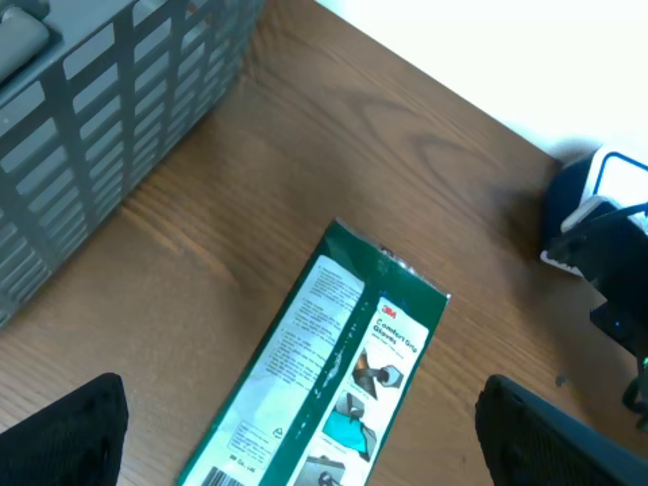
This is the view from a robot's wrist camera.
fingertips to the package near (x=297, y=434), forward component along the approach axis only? 17.8 cm
